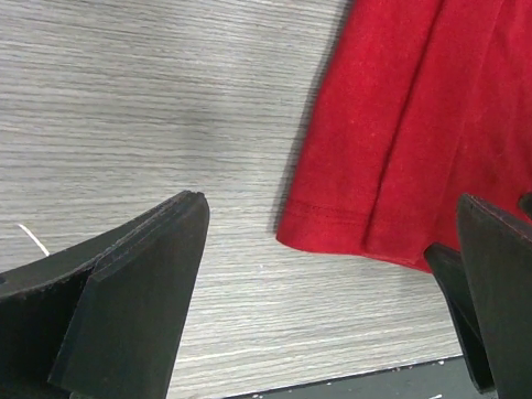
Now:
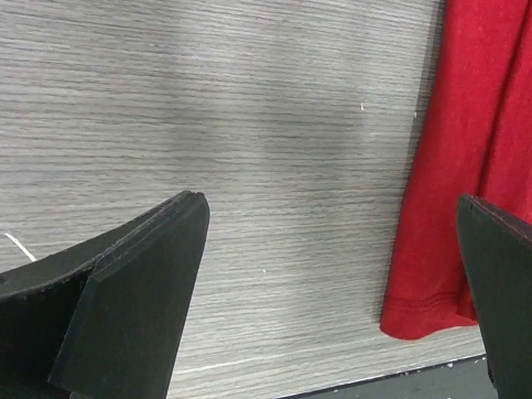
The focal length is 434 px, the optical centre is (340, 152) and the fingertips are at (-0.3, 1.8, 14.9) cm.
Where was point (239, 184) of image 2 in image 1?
[239, 182]
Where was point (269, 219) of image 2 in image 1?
[266, 217]
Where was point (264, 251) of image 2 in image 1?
[262, 247]
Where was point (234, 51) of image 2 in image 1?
[235, 56]
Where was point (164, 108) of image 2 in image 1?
[169, 109]
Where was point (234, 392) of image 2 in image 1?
[230, 382]
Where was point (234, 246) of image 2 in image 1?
[232, 241]
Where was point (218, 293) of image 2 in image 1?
[217, 286]
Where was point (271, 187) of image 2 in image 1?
[269, 186]
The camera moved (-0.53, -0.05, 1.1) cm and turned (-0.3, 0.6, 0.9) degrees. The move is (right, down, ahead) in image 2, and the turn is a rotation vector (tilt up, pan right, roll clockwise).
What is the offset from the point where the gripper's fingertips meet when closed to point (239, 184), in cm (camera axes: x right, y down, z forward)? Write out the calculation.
In image 1: (239, 182)
Lens distortion: small
With the camera's turn undone = (239, 182) rotated by (0.3, -0.6, -0.9) degrees = (235, 181)
Parallax in x = 235 − 239 = -4 px, too small to triangulate
Depth by eye ≈ 21.5 cm
Right of the camera = (x − centre x) × depth ÷ focal length = (239 − 340) × 21.5 ÷ 434 = -5.0 cm
Down from the camera = (y − centre y) × depth ÷ focal length = (184 − 152) × 21.5 ÷ 434 = 1.6 cm
Offset = (right, down, depth) − fingertips = (-5.0, 1.6, 21.5) − (-0.3, 1.8, 14.9) = (-4.7, -0.2, 6.6) cm
Between the fingers? no
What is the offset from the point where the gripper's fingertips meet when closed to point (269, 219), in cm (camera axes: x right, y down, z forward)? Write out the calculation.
In image 1: (266, 217)
Lens distortion: small
With the camera's turn undone = (266, 217) rotated by (0.3, -0.6, -0.9) degrees = (262, 216)
Parallax in x = 262 − 269 = -7 px, too small to triangulate
Depth by eye ≈ 22.5 cm
Right of the camera = (x − centre x) × depth ÷ focal length = (269 − 340) × 22.5 ÷ 434 = -3.7 cm
Down from the camera = (y − centre y) × depth ÷ focal length = (219 − 152) × 22.5 ÷ 434 = 3.5 cm
Offset = (right, down, depth) − fingertips = (-3.7, 3.5, 22.5) − (-0.3, 1.8, 14.9) = (-3.4, 1.7, 7.6) cm
Between the fingers? no
